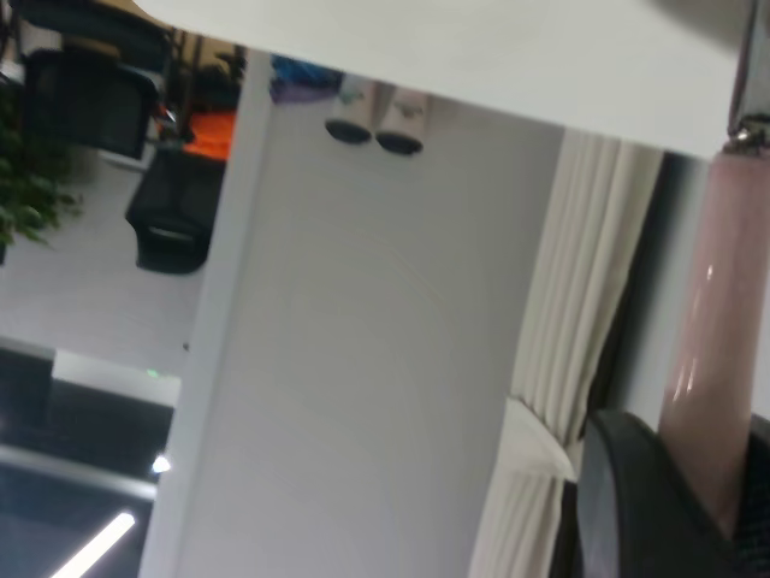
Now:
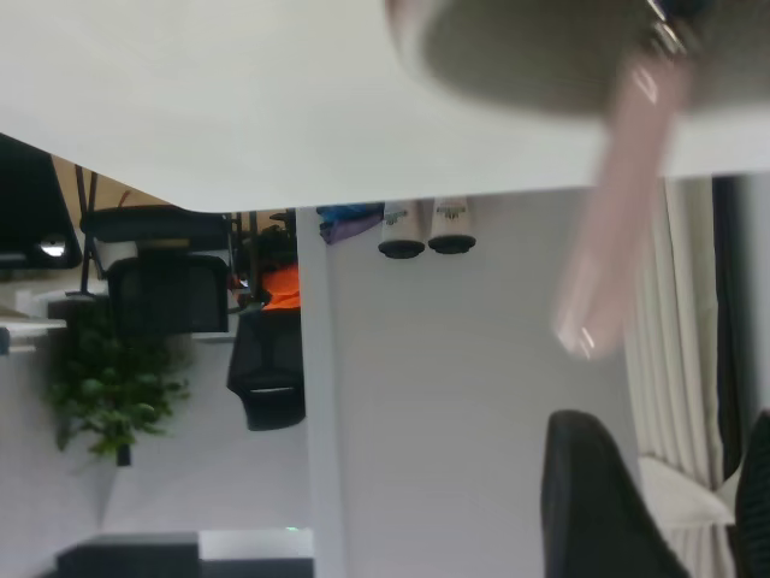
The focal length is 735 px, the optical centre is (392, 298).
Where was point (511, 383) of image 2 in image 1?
[413, 297]
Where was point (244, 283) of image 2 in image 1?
[171, 115]
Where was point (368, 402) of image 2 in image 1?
[269, 275]
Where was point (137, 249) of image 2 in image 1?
[63, 43]
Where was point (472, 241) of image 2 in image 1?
[418, 146]
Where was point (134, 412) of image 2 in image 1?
[19, 212]
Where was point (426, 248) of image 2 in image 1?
[372, 139]
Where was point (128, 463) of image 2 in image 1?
[1, 261]
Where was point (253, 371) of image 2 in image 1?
[156, 209]
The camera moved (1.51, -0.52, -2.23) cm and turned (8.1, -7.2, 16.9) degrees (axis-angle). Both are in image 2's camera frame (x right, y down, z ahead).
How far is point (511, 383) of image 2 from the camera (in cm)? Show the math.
In image 1: (413, 297)
Lens distortion: small
Corrected for the turn = (413, 297) rotated by (-8.1, 7.2, -16.9) degrees = (520, 381)
Shift in x = 520 - 511 = 9 px, too small to triangulate
Depth by eye ≈ 142.3 cm
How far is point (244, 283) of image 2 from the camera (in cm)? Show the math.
In image 1: (171, 115)
Lens distortion: small
Corrected for the turn = (171, 115) rotated by (-8.1, 7.2, -16.9) degrees = (244, 280)
Shift in y = 280 - 283 = -3 px, too small to triangulate
Depth by eye ≈ 332.5 cm
